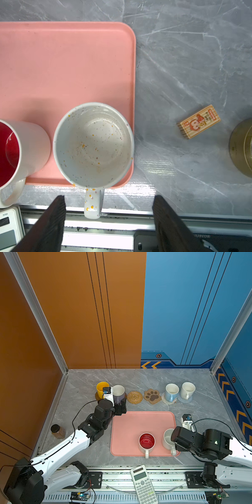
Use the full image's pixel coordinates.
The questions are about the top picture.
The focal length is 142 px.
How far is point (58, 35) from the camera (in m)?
0.27
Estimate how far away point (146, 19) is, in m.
0.26
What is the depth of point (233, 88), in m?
0.25
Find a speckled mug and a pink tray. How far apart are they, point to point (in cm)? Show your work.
Speckled mug: at (93, 146), depth ≈ 24.1 cm
Pink tray: at (24, 65), depth ≈ 26.5 cm
Difference in the image plane ≈ 19.1 cm
Depth difference = 26.5 - 24.1 = 2.4 cm
Distance = sqrt(difference in the image plane^2 + depth difference^2) = sqrt(19.1^2 + 2.4^2) = 19.3 cm
